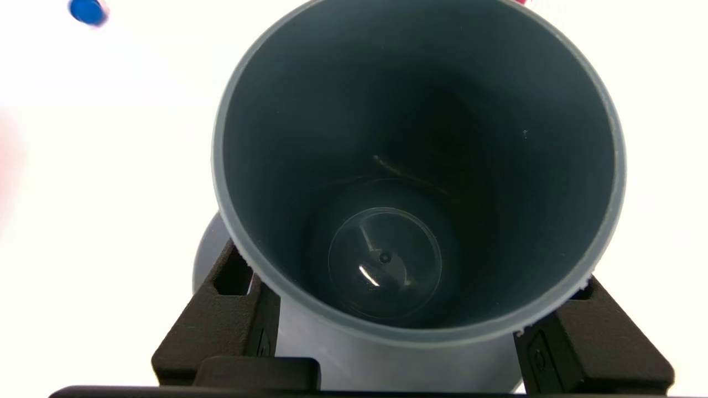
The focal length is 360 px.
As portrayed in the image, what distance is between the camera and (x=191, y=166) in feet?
0.617

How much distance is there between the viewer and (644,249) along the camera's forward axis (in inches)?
6.36

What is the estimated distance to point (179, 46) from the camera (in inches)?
8.00

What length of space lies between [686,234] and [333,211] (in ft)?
0.525

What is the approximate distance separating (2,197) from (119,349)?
0.110 metres

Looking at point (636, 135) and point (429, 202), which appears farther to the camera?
point (636, 135)

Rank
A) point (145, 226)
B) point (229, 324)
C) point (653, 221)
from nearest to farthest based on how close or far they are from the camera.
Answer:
point (229, 324) → point (653, 221) → point (145, 226)

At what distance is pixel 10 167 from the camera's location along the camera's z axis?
7.75 inches

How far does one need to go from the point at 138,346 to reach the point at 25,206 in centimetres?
10.1

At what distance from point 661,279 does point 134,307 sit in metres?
0.247

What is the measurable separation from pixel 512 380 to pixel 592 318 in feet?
0.304

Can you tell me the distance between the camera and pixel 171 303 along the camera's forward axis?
17.5 centimetres

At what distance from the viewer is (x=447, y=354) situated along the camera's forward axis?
0.515 ft

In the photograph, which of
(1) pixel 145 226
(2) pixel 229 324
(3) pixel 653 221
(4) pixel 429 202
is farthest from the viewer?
(1) pixel 145 226

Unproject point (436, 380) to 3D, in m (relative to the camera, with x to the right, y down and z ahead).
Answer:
(0.035, 0.078, 0.155)

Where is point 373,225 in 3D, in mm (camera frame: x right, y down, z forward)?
(7, 10, 148)

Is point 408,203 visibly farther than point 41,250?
No

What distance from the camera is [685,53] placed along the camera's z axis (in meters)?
0.178

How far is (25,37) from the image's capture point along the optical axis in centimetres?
21.3

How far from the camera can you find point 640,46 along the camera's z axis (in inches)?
7.11

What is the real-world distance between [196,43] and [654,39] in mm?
244

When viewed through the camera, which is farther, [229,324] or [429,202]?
[429,202]

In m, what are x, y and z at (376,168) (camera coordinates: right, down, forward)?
(0.008, -0.013, 0.140)
